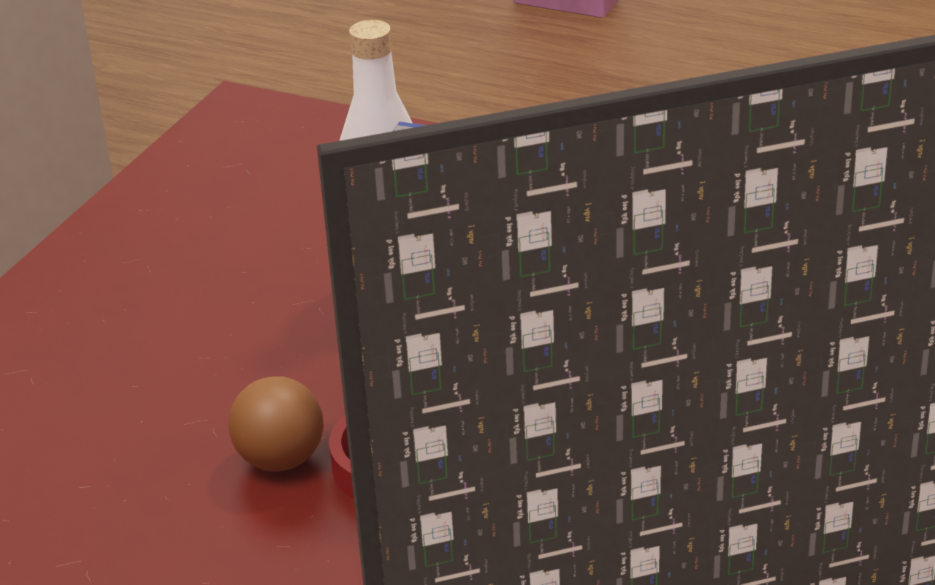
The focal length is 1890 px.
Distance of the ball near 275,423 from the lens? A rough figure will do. The depth is 1.3 m.
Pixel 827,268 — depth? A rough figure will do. It's about 0.9 m away.
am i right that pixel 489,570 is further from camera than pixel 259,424 No
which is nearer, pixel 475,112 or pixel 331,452 Pixel 331,452.
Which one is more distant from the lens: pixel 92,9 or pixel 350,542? Pixel 92,9 sits farther back.
